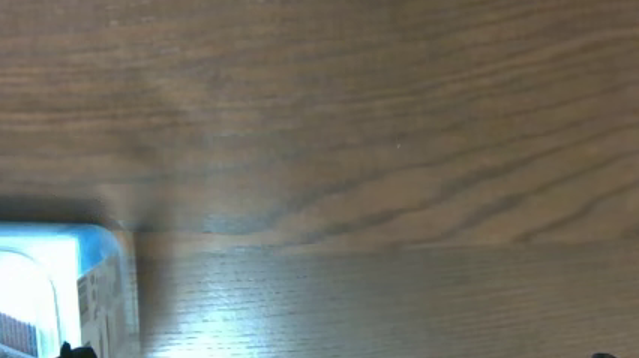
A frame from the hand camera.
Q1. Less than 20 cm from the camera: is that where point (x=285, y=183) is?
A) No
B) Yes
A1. A) No

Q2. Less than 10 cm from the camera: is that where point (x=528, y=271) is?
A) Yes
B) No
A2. B) No

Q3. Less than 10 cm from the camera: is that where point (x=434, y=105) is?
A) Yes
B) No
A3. B) No

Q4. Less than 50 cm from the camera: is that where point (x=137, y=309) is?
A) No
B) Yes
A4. B) Yes

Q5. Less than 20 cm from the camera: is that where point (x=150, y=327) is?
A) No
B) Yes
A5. A) No

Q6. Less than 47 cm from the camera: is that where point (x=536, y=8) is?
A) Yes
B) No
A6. A) Yes

